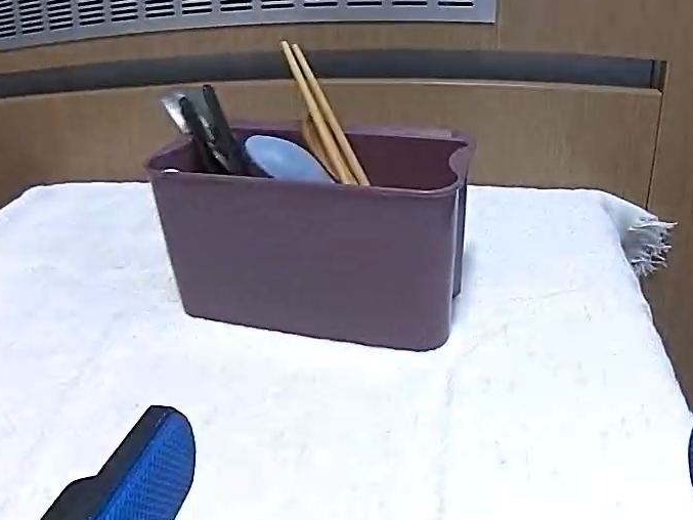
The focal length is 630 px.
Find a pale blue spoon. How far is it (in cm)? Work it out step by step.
Position in the image: (280, 156)
Opposite edges: (244, 151), (325, 167)
Size in the image = sqrt((325 - 244)**2 + (167 - 151)**2) = 83 px
Real size ~ 4.7 cm
Distance from the camera = focal length * real size / size in the image = 630 * 4.7 / 83 = 35.7 cm
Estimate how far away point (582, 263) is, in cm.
44.7
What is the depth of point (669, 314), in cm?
63.0
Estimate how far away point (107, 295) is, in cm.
39.9
